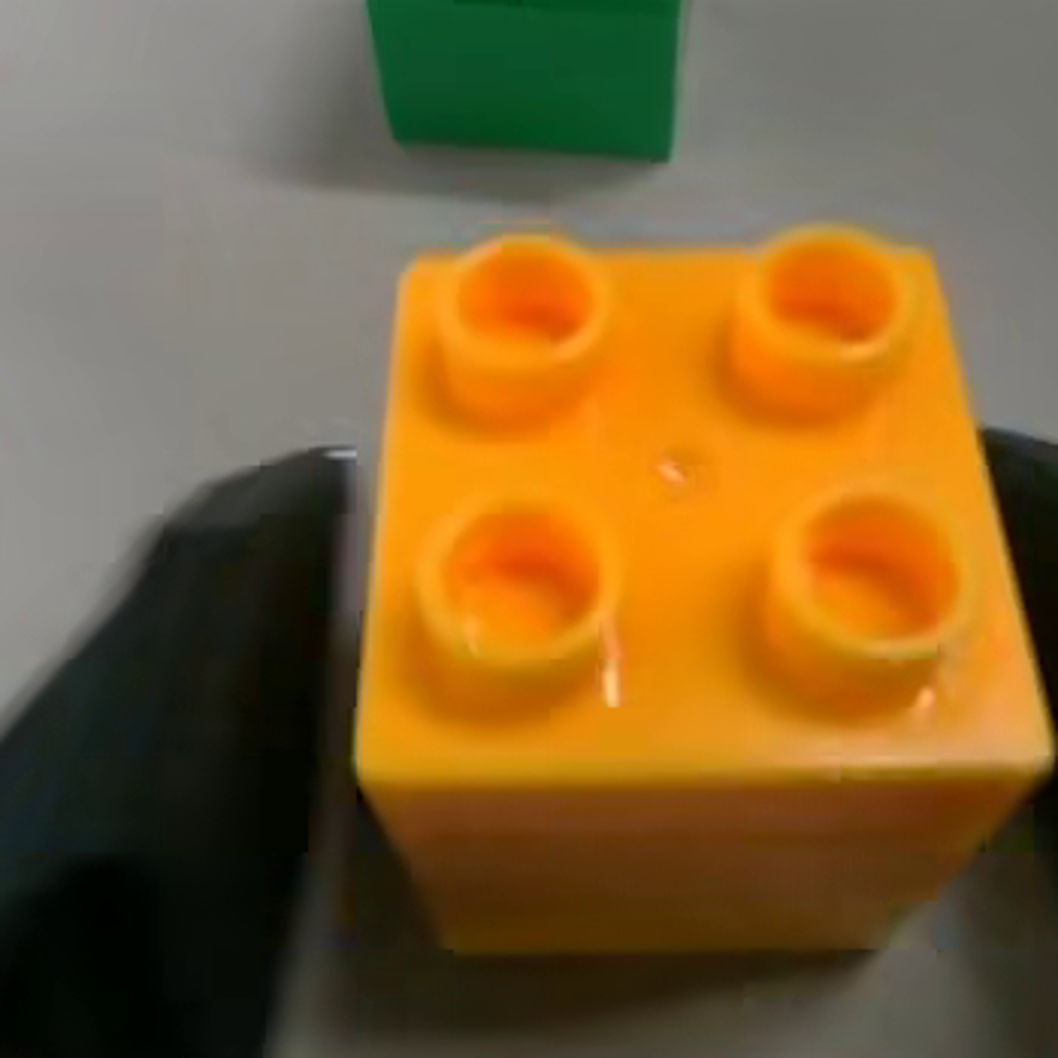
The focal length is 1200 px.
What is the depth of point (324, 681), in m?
0.090
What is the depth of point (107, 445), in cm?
10.5
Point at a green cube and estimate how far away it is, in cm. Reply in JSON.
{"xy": [527, 77], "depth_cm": 11.7}
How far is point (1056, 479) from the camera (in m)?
0.085
